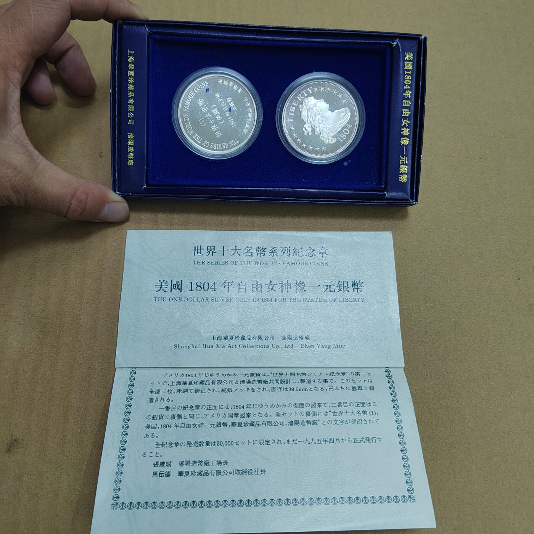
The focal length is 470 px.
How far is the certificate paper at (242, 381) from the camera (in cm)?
22.6
